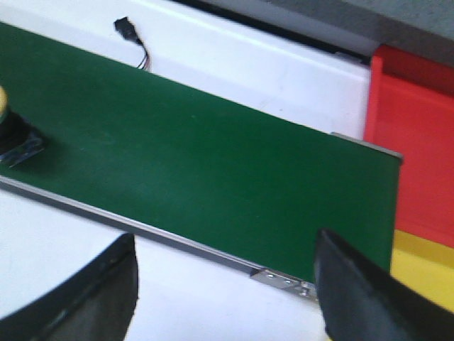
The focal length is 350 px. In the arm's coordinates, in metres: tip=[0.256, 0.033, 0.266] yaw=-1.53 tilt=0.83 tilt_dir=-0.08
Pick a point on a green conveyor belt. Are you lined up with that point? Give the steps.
Green conveyor belt: pixel (147, 148)
Going straight down, the gripper lands at: (202, 310)
Gap right in the image ≈ -0.056 m
Gap up in the image ≈ 0.131 m
Image right, in the arm's axes = (cos(yaw), sin(yaw)) = (cos(-1.53), sin(-1.53)) = (0.041, -0.999)
Image up, in the arm's axes = (-sin(yaw), cos(yaw)) = (0.999, 0.041)
Move = gap right × image right + gap up × image up = -0.056 × (0.041, -0.999) + 0.131 × (0.999, 0.041) = (0.129, 0.061) m
Target = tip + move = (0.256, 0.033) + (0.129, 0.061) = (0.385, 0.094) m
Length of the move = √(0.129² + 0.061²) = 0.143 m
Lined up (within 0.02 m)? 0.143 ≥ 0.02, so no
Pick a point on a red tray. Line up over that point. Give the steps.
Red tray: pixel (410, 109)
Going straight down, the gripper lands at: (202, 310)
Gap right in the image ≈ 0.268 m
Gap up in the image ≈ 0.238 m
Image right, in the arm's axes = (cos(yaw), sin(yaw)) = (cos(-1.53), sin(-1.53)) = (0.041, -0.999)
Image up, in the arm's axes = (-sin(yaw), cos(yaw)) = (0.999, 0.041)
Move = gap right × image right + gap up × image up = 0.268 × (0.041, -0.999) + 0.238 × (0.999, 0.041) = (0.249, -0.258) m
Target = tip + move = (0.256, 0.033) + (0.249, -0.258) = (0.505, -0.225) m
Length of the move = √(0.249² + (-0.258)²) = 0.359 m
Lined up before the move (within 0.02 m)? 0.359 ≥ 0.02, so no
